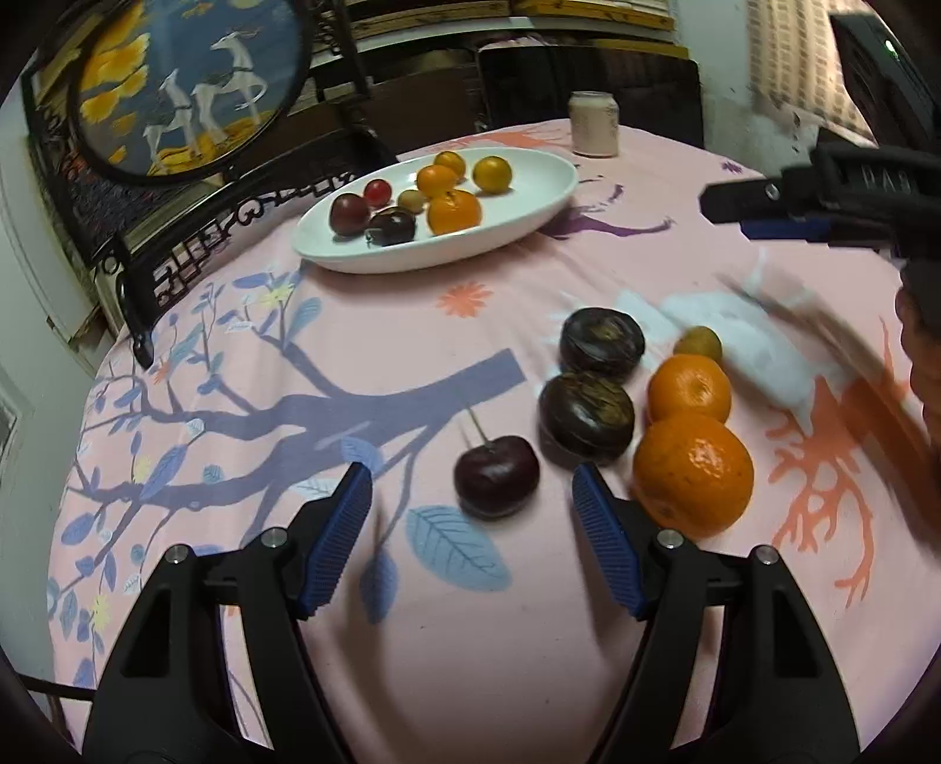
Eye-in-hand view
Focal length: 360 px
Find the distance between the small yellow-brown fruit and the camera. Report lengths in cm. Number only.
14.4
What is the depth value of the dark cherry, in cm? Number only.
11.8
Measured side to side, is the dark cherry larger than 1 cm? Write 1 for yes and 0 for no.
1
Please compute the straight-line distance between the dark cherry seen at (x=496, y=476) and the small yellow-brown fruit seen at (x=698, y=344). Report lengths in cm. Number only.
11.2
